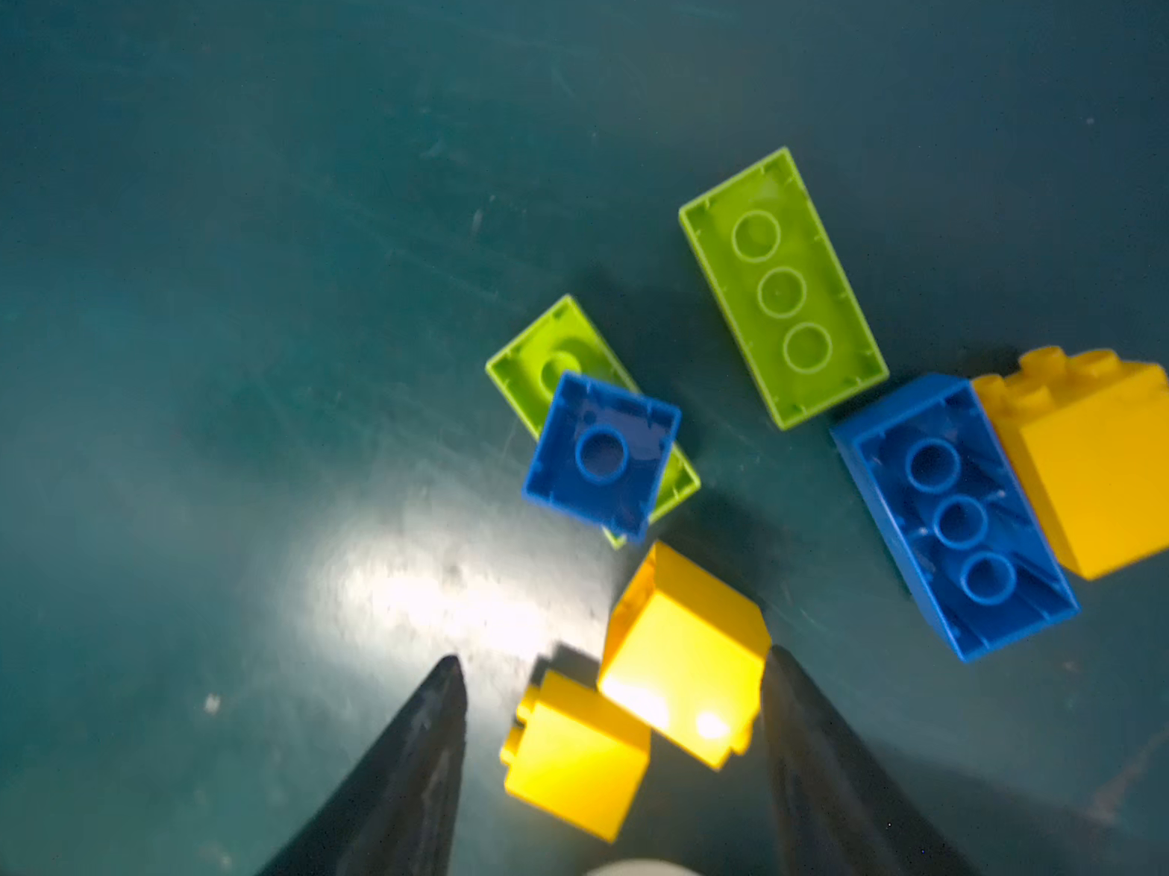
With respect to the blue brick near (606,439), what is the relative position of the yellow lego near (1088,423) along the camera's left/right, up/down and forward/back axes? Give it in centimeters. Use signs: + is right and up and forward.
(11.1, 0.4, -1.3)
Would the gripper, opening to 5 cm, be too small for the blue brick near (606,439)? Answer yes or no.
no
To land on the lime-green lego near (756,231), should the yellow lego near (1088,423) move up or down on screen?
up
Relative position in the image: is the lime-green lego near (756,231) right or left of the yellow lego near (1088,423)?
left
